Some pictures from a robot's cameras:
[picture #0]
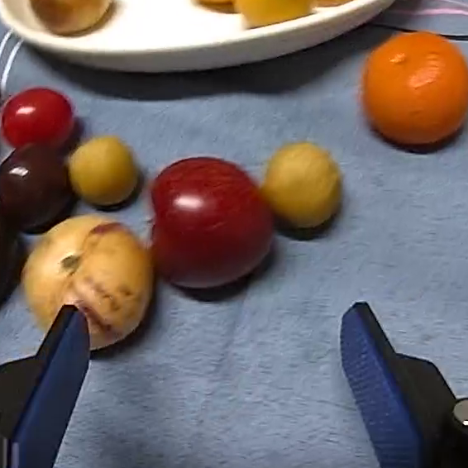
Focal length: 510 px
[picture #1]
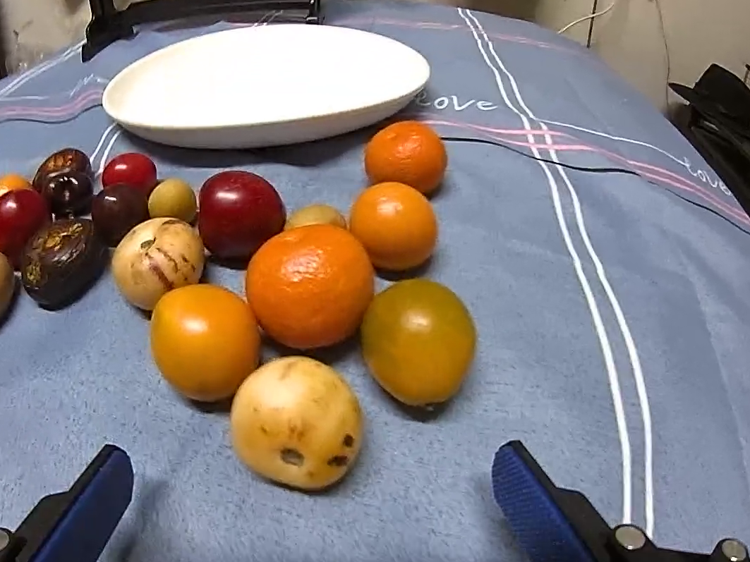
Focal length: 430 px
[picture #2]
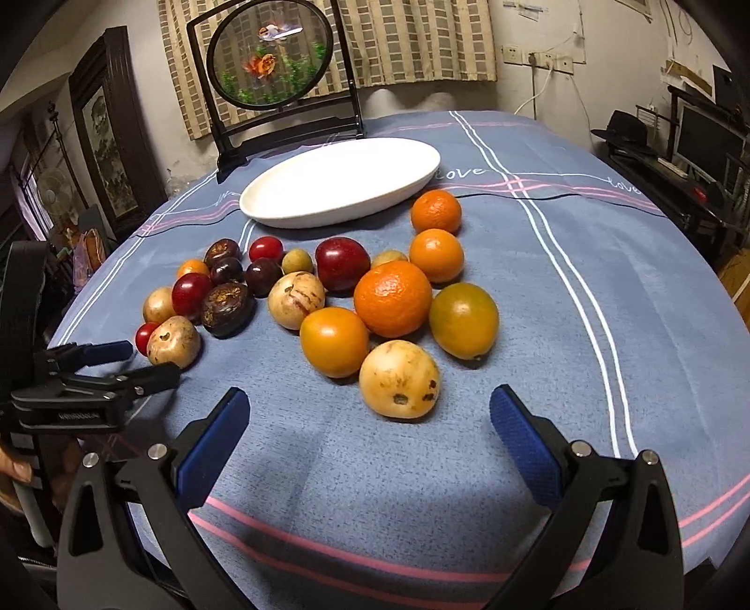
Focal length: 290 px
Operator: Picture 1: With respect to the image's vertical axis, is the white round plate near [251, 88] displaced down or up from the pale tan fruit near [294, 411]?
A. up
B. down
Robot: A
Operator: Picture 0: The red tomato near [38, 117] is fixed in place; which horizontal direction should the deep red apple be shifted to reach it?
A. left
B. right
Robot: A
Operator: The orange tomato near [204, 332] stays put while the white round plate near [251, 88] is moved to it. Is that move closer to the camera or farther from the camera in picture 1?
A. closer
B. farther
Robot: A
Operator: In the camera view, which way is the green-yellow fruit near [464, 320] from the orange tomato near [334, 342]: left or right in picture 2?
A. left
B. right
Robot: B
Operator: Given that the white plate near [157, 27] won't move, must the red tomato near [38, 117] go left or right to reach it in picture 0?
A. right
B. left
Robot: A
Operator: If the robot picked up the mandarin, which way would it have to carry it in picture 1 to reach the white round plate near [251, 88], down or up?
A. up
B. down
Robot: A
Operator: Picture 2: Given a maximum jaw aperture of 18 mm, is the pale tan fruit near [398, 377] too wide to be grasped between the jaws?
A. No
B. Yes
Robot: B
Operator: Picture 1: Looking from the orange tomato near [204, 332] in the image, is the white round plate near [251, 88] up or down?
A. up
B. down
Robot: A
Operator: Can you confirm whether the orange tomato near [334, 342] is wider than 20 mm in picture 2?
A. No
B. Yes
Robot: B
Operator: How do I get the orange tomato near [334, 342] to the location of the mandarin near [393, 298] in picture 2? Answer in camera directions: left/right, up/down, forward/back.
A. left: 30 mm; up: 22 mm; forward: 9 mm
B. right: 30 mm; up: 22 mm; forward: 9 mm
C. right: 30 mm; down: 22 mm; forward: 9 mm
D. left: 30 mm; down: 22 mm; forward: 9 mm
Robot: B
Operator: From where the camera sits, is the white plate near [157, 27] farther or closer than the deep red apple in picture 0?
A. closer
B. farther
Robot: B
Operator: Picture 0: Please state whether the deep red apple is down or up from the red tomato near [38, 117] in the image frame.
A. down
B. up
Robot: A
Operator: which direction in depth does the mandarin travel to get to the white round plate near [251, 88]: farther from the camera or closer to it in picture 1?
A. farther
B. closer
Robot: A
